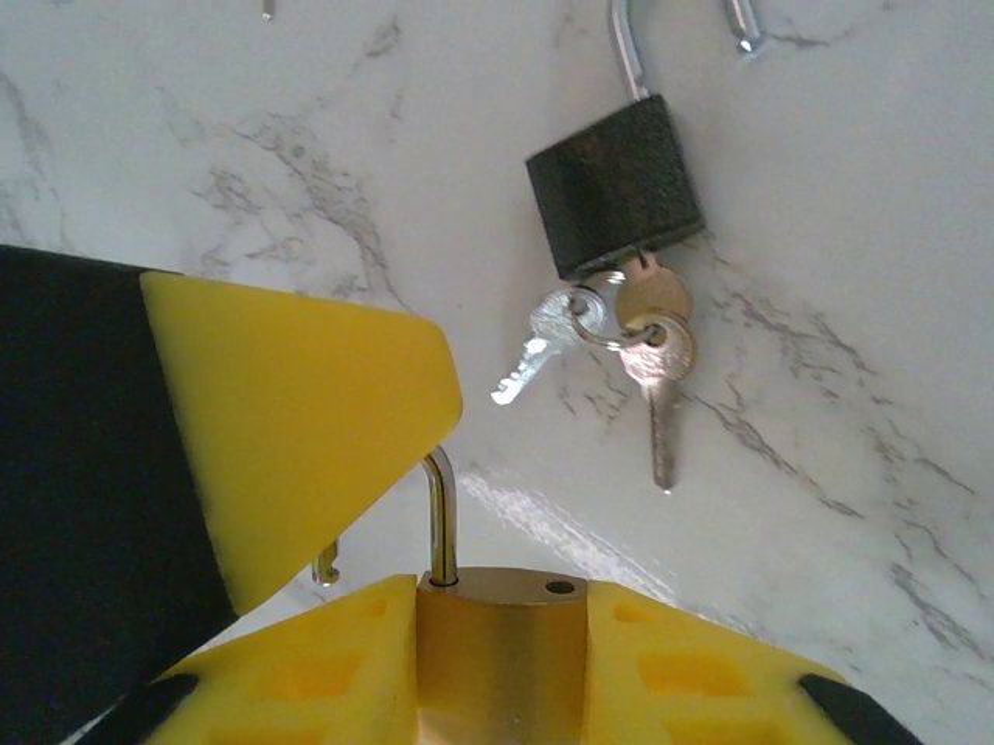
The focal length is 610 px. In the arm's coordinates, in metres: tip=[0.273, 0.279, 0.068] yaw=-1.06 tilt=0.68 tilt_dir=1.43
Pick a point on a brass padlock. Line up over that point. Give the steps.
Brass padlock: pixel (499, 652)
Going straight down, the gripper lands at: (500, 613)
Offset right in the picture: about 0.006 m
Offset up in the picture: about 0.000 m
Picture right, in the arm's axes = (cos(yaw), sin(yaw)) = (cos(-1.06), sin(-1.06)) = (0.489, -0.872)
Picture up, in the arm's axes = (-sin(yaw), cos(yaw)) = (0.872, 0.489)
Move = offset right * picture right + offset up * picture up = 0.006 * (0.489, -0.872) + 0.000 * (0.872, 0.489) = (0.003, -0.005) m
New position = tip + move = (0.273, 0.279) + (0.003, -0.005) = (0.276, 0.274) m
Distance to move = sqrt(0.003^2 + (-0.005)^2) = 0.006 m
Lined up before the move (within 0.02 m)? 0.006 < 0.02, so yes
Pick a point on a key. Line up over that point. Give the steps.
Key: pixel (662, 407)
Going straight down, the gripper lands at: (500, 613)
Offset right in the picture: about 0.008 m
Offset up in the picture: about 0.029 m
Picture right, in the arm's axes = (cos(yaw), sin(yaw)) = (cos(-1.06), sin(-1.06)) = (0.489, -0.872)
Picture up, in the arm's axes = (-sin(yaw), cos(yaw)) = (0.872, 0.489)
Move = offset right * picture right + offset up * picture up = 0.008 * (0.489, -0.872) + 0.029 * (0.872, 0.489) = (0.029, 0.007) m
New position = tip + move = (0.273, 0.279) + (0.029, 0.007) = (0.302, 0.286) m
Distance to move = sqrt(0.029^2 + 0.007^2) = 0.030 m
Lined up before the move (within 0.02 m)? 0.030 >= 0.02, so no
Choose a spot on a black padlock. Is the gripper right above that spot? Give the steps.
Black padlock: pixel (612, 187)
Going straight down, the gripper lands at: (500, 613)
Offset right in the picture: about 0.001 m
Offset up in the picture: about 0.074 m
Picture right, in the arm's axes = (cos(yaw), sin(yaw)) = (cos(-1.06), sin(-1.06)) = (0.489, -0.872)
Picture up, in the arm's axes = (-sin(yaw), cos(yaw)) = (0.872, 0.489)
Move = offset right * picture right + offset up * picture up = 0.001 * (0.489, -0.872) + 0.074 * (0.872, 0.489) = (0.065, 0.035) m
New position = tip + move = (0.273, 0.279) + (0.065, 0.035) = (0.338, 0.314) m
Distance to move = sqrt(0.065^2 + 0.035^2) = 0.074 m
Lined up (within 0.02 m)? 0.074 >= 0.02, so no
